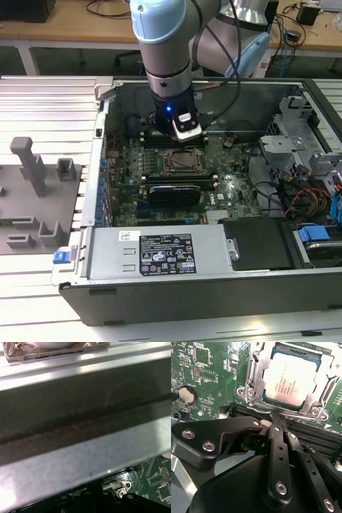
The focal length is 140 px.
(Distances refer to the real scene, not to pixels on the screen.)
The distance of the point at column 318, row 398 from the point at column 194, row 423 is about 4.4 in.
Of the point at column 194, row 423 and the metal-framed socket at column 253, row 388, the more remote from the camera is the metal-framed socket at column 253, row 388.
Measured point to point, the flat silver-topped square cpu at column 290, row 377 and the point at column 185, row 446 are 4.1 in apart.
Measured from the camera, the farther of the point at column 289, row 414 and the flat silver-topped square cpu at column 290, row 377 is the point at column 289, row 414.
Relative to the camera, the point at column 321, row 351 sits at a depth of 4.4 in.
